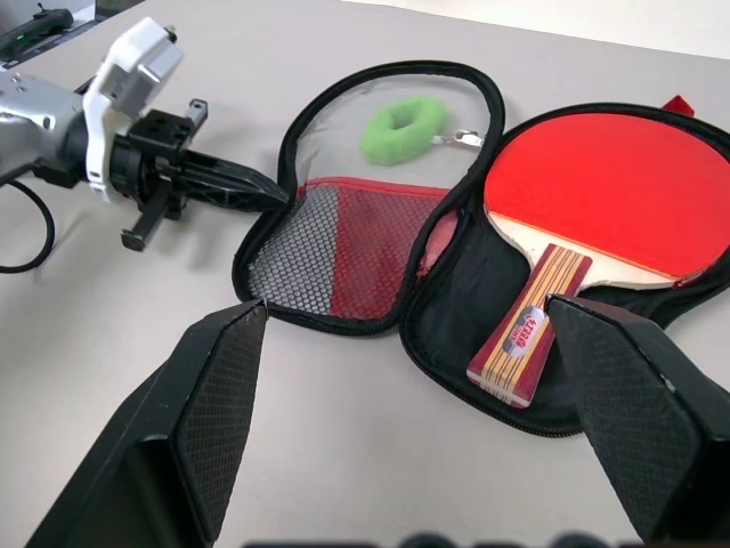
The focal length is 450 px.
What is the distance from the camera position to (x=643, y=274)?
25.3 centimetres

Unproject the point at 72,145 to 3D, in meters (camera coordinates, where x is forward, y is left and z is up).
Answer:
(0.284, 0.185, 0.082)

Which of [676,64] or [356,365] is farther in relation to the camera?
[676,64]

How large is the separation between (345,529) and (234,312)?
0.156m

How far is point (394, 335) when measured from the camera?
25.9 centimetres

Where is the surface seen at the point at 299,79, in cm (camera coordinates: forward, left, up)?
(43.9, 6.2, 19.1)

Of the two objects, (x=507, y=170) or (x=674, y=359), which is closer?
(x=674, y=359)

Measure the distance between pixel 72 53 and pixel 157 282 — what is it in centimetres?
44.2

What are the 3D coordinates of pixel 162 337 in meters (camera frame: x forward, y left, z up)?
(0.275, 0.123, -0.039)

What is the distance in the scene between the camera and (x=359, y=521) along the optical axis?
20.3cm

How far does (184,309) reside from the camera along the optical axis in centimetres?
28.6

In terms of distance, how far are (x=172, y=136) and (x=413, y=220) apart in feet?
0.544

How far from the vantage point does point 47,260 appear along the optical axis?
0.327 m

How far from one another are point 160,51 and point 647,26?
1.445 feet

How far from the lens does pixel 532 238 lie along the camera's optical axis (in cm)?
27.6

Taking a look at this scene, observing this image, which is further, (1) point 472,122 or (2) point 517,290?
(1) point 472,122

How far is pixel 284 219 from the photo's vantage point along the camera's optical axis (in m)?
0.317

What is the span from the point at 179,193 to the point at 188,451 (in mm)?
282

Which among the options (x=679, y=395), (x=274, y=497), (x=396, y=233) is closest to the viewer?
(x=679, y=395)

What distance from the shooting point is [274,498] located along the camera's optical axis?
212 millimetres

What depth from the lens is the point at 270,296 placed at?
11.07 inches

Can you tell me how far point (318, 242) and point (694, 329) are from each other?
22.3 cm

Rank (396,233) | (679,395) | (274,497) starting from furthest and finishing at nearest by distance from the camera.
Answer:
(396,233), (274,497), (679,395)
